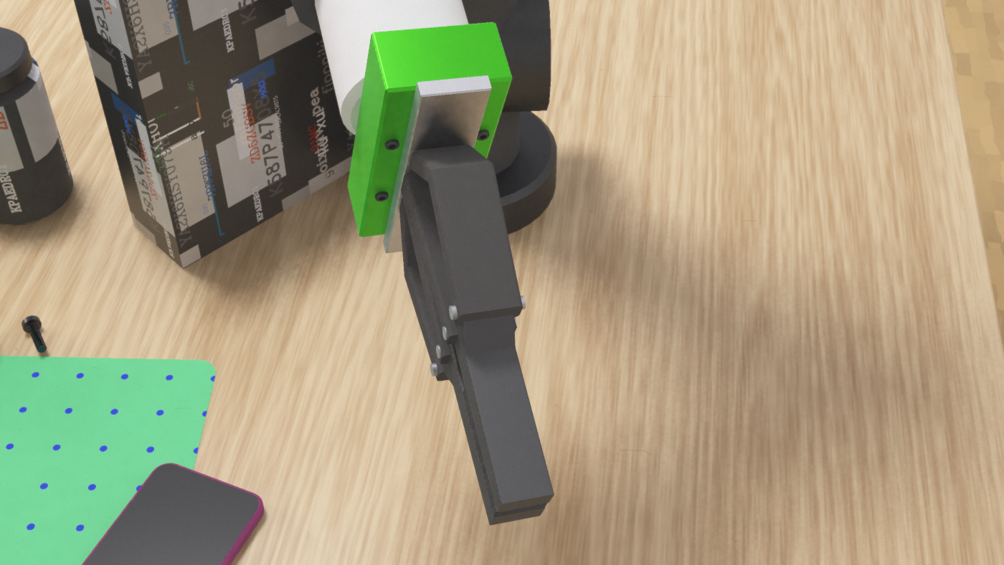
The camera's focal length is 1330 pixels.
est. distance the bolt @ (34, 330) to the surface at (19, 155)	0.12 metres.
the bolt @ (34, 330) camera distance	0.82 metres.
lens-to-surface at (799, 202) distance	0.91 metres.
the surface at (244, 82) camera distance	0.82 metres.
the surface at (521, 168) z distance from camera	0.88 metres.
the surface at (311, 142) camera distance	0.89 metres.
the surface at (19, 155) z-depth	0.85 metres.
